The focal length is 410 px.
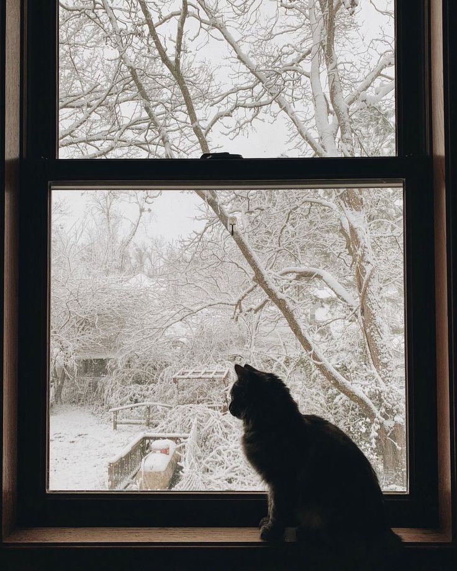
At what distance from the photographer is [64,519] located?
1.08m

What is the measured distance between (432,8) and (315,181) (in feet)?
1.75

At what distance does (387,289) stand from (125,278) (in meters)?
0.73

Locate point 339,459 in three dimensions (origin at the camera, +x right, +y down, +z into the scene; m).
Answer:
(0.27, 0.42, 0.98)

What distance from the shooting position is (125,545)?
99cm

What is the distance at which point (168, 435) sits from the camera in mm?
1123

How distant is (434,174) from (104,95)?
927 mm

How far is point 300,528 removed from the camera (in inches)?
38.6

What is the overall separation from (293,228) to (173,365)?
19.9 inches

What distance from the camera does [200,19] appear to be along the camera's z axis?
3.73ft

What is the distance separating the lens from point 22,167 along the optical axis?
3.60 ft

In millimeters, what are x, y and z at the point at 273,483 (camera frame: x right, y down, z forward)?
(109, 480, 986)

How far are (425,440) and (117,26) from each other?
1407mm

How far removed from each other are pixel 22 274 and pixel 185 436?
63 cm

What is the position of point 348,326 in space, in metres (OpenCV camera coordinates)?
(0.33, 0.11, 1.13)

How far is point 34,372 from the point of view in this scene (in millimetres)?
1086

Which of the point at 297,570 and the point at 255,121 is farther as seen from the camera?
the point at 255,121

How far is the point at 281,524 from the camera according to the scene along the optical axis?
3.22ft

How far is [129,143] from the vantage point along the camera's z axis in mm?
1146
